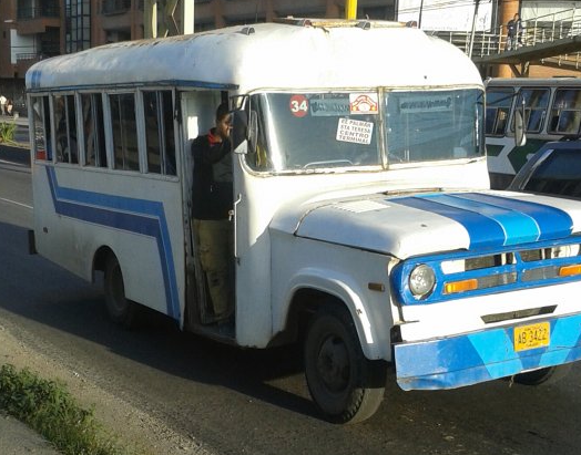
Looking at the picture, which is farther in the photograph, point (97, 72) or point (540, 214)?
point (97, 72)

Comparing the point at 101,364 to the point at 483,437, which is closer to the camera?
the point at 483,437

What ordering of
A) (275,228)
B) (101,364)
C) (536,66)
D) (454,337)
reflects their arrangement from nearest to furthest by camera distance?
1. (454,337)
2. (275,228)
3. (101,364)
4. (536,66)

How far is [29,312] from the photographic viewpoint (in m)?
9.30

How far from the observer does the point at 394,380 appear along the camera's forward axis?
6728 millimetres

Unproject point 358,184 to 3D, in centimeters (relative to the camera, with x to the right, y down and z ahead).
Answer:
(49, -31, 649)

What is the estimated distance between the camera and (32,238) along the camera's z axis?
10156mm

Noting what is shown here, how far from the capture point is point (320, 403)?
587 centimetres

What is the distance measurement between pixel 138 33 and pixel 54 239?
4538 centimetres

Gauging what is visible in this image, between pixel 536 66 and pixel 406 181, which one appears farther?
pixel 536 66

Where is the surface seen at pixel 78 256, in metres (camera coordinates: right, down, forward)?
(-2.15, 0.29, 9.08)

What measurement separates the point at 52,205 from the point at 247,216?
402cm

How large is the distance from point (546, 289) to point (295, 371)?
89.1 inches

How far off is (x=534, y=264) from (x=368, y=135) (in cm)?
167

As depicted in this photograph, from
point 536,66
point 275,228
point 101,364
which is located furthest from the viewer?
point 536,66

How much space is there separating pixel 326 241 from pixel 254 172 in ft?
2.97

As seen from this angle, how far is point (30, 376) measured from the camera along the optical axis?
603cm

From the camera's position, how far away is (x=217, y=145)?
666 centimetres

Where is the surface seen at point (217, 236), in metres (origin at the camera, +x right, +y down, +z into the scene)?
(-0.55, 0.07, 6.82)

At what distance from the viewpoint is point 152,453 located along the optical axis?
5302 millimetres

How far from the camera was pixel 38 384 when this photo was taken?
19.1 ft

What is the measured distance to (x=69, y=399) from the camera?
226 inches

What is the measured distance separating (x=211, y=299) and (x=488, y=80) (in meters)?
13.1
